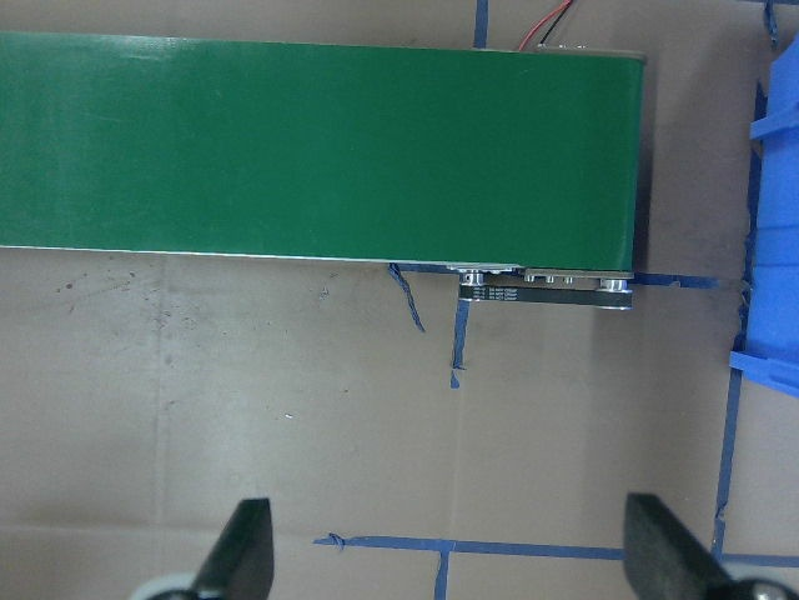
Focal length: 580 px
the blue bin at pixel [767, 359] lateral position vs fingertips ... right by 26.7 cm
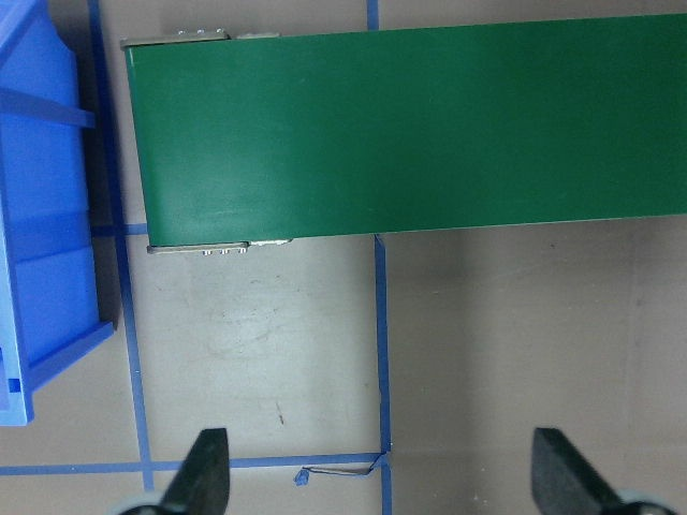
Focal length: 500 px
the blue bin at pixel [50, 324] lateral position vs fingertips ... left by 24.5 cm
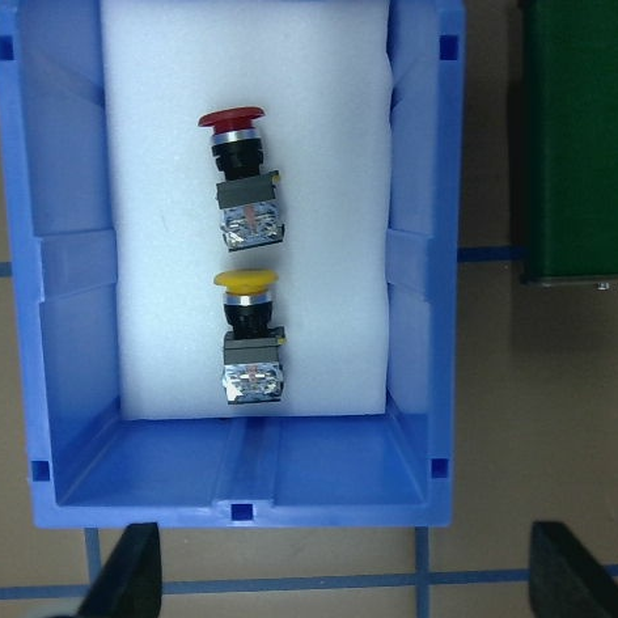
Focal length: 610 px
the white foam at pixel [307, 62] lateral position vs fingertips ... left by 1.2 cm
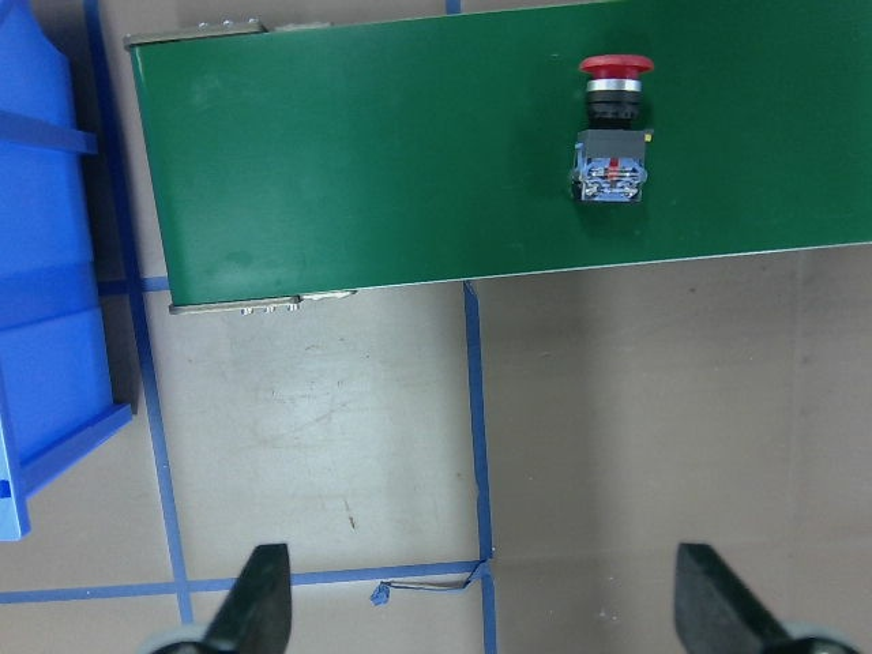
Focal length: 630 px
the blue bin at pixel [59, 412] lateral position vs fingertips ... left by 25.1 cm
